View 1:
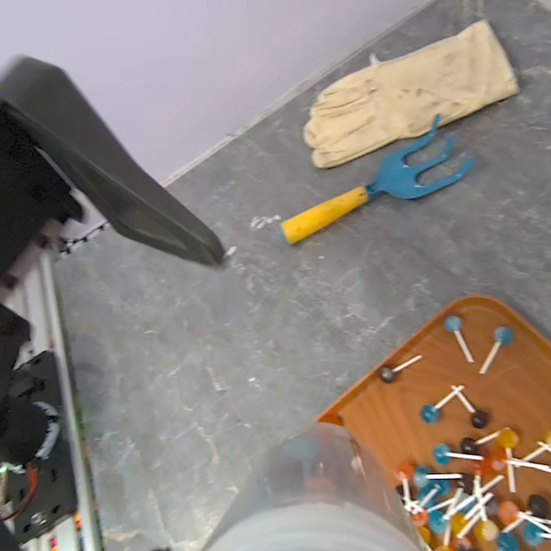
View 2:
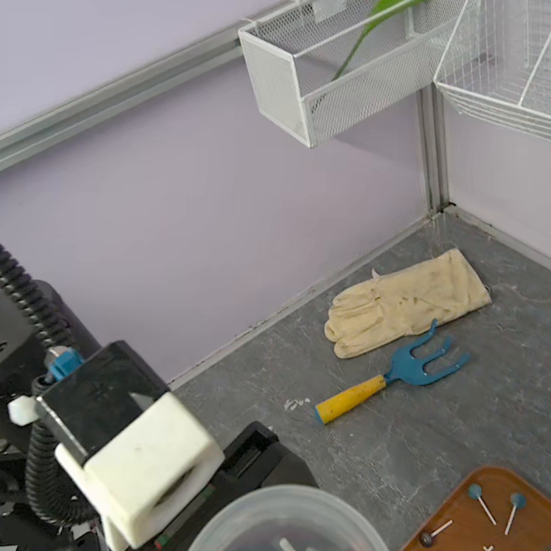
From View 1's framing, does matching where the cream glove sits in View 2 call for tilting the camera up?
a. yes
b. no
a.
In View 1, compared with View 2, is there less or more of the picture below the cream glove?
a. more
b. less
a.
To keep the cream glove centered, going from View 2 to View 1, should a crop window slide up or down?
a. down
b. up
b.
